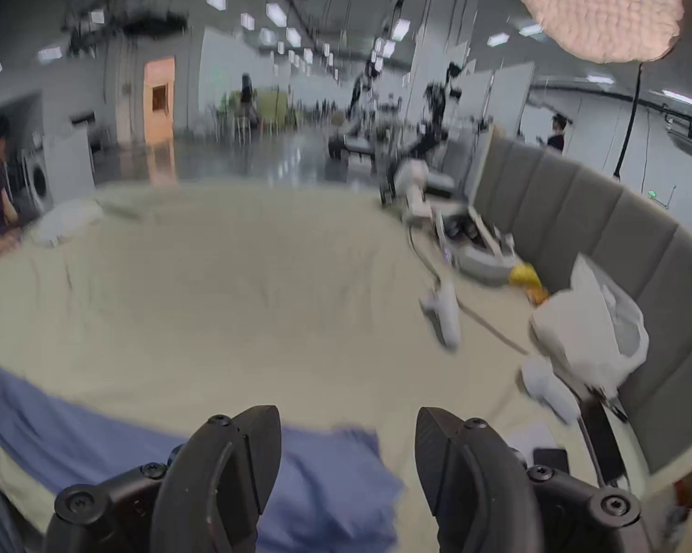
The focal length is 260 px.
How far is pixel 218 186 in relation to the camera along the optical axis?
87.5 centimetres

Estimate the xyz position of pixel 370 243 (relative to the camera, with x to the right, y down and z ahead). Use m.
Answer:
(0.060, -0.081, 0.635)

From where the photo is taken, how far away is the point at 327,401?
0.292 m

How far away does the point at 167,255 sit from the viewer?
1.584 feet

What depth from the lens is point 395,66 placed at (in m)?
4.769

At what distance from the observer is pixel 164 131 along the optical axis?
17.003ft

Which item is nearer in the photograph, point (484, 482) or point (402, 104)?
point (484, 482)

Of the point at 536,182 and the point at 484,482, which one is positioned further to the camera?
the point at 536,182

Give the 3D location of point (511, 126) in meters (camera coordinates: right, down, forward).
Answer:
(1.600, -1.510, 1.968)

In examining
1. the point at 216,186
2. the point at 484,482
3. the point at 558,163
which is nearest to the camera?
the point at 484,482

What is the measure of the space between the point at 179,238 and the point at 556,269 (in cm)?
94.7

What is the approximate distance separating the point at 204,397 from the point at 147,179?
365.7cm

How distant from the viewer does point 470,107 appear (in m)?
2.893

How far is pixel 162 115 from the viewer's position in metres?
4.946

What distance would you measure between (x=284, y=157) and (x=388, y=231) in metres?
3.509

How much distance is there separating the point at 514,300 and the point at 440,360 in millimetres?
303

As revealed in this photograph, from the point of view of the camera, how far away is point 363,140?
3739 millimetres

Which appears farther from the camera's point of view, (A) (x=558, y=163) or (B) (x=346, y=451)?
(A) (x=558, y=163)

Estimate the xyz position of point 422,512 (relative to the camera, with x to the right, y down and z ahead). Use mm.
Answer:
(78, 241, 187)

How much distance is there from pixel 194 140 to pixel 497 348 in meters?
6.561

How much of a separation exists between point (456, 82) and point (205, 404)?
296.0 centimetres

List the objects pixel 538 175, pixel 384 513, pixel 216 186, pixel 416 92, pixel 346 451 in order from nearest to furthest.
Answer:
pixel 384 513
pixel 346 451
pixel 538 175
pixel 216 186
pixel 416 92

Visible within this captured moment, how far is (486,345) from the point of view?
0.402 metres
